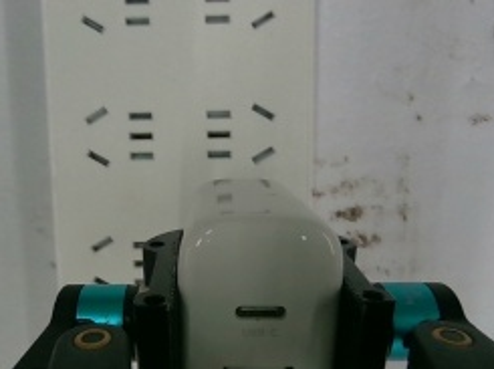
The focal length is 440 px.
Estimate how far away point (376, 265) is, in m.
0.17
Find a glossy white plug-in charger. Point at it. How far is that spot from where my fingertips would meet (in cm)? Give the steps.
Where the fingertips would meet: at (233, 266), depth ≈ 11.2 cm
Glossy white plug-in charger: at (261, 251), depth ≈ 7.9 cm
Ahead = object depth − fingertip depth = 7.9 − 11.2 = -3.3 cm
Right of the fingertips ≈ 0.2 cm
Down from the fingertips ≈ -0.5 cm
Distance = √(ahead² + right² + down²) = √((-3.3)² + 0.2² + (-0.5)²) = 3.3 cm
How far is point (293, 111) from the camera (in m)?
0.14
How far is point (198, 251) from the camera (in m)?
0.08
